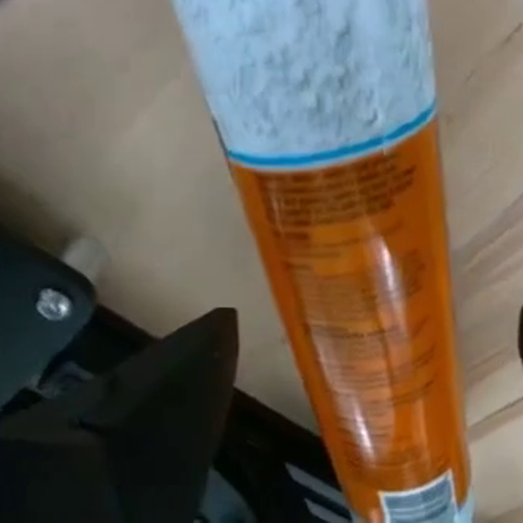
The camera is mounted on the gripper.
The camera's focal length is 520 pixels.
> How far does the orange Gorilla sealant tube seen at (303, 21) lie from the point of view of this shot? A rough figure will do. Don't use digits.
nine centimetres
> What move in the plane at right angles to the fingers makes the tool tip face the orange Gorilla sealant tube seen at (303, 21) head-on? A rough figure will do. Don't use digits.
left two centimetres, then up six centimetres
